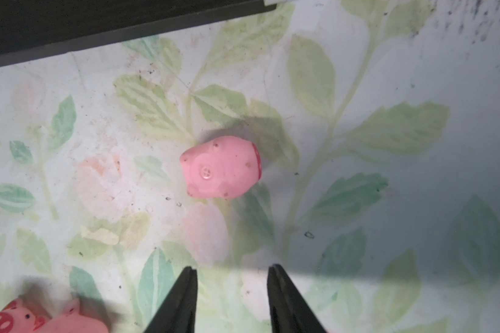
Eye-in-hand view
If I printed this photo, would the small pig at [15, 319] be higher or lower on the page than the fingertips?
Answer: Lower
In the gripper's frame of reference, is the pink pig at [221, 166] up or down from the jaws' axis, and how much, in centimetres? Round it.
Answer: Up: 4 cm
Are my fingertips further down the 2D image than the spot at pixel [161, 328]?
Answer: Nope
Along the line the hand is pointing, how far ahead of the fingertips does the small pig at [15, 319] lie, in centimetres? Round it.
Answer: 1 cm
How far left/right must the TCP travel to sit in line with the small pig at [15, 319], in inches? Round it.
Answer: Left: 5 in
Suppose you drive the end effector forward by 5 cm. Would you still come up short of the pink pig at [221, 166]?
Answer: Nope
